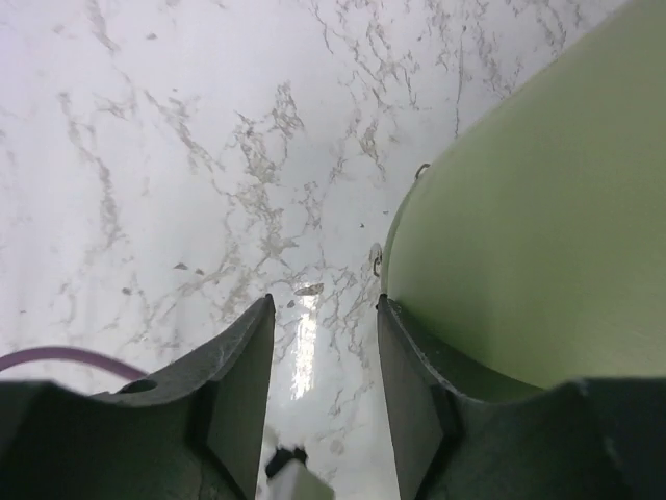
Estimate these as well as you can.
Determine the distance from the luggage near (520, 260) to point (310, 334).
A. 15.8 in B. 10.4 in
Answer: B
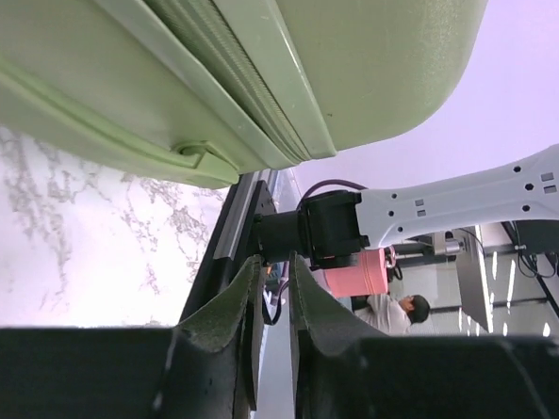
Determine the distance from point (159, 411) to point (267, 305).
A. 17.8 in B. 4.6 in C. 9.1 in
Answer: A
